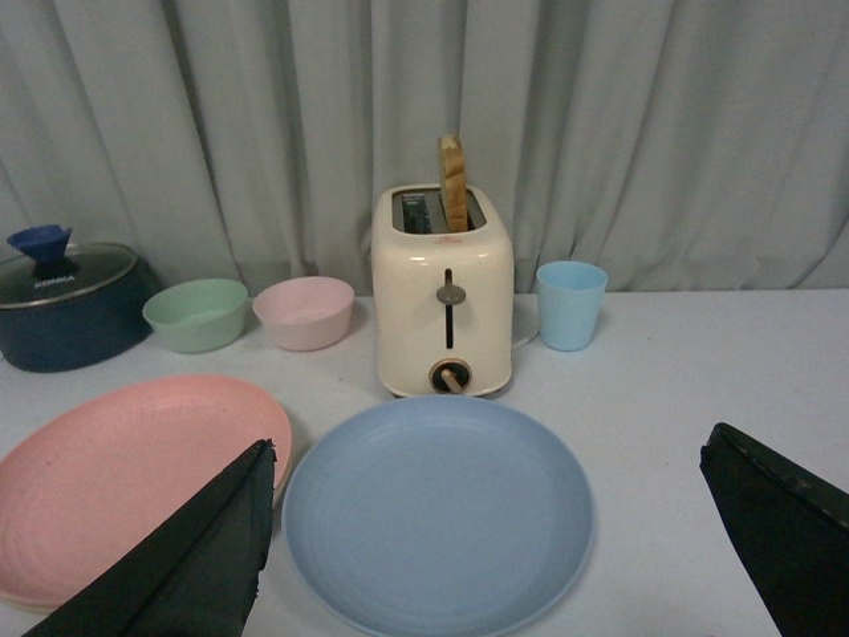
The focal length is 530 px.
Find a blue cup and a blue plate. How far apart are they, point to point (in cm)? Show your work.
Blue cup: pixel (564, 331), depth ~ 58.8 cm
Blue plate: pixel (438, 514), depth ~ 40.8 cm
Gap in the image plane ~ 20.1 cm
Depth gap = 58.8 - 40.8 = 18.0 cm
Total distance = sqrt(gap in the image plane**2 + depth gap**2) = sqrt(20.1**2 + 18.0**2) = 27.0 cm
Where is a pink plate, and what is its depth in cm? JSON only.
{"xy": [110, 467], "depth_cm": 45.0}
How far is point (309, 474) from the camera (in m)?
0.420
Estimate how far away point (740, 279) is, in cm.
70.8
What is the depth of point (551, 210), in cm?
64.2
